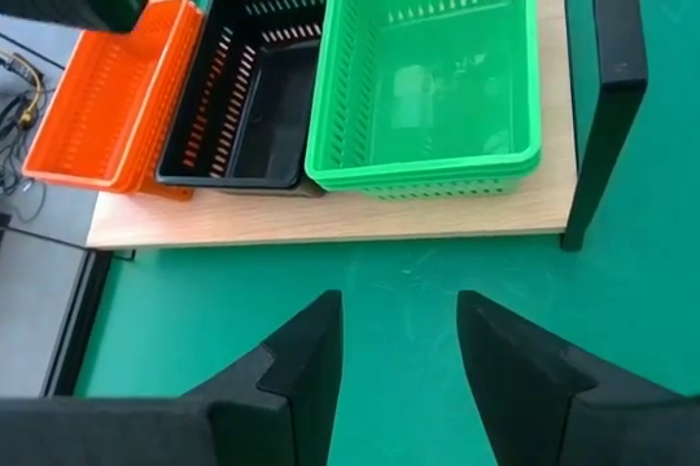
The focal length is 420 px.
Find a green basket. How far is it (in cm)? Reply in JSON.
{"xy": [427, 117], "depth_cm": 27.4}
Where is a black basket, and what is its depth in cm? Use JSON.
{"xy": [236, 144], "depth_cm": 33.9}
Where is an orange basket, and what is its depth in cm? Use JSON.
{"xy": [97, 143], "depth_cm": 36.3}
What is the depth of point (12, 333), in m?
1.684
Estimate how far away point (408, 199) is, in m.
0.271
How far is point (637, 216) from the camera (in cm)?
25.5
